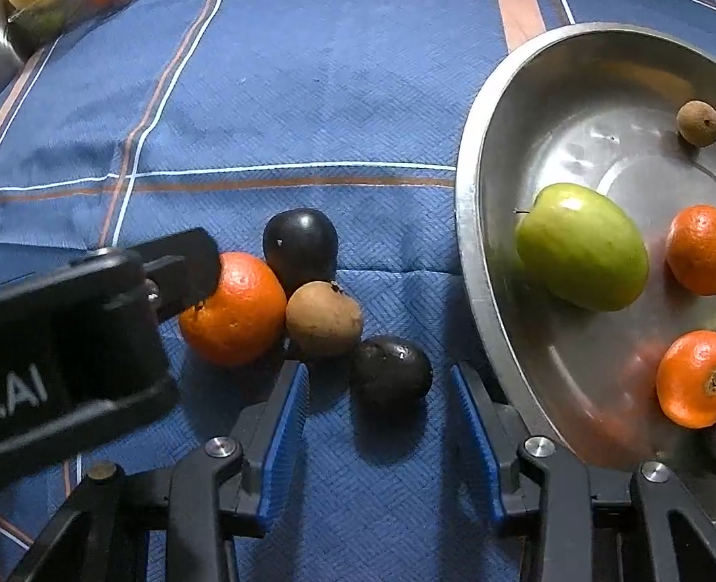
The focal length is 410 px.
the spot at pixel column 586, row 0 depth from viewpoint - 18.2 cm
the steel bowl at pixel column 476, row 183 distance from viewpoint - 12.3 cm
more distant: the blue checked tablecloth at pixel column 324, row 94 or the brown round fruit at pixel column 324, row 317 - The blue checked tablecloth
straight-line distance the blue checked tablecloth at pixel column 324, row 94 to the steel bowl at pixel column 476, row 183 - 9.9 cm
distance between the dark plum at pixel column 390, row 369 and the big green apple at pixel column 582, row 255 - 7.0 cm
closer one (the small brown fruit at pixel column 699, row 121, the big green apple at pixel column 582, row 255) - The big green apple
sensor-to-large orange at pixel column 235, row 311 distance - 12.4 cm
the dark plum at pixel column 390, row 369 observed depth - 12.3 cm
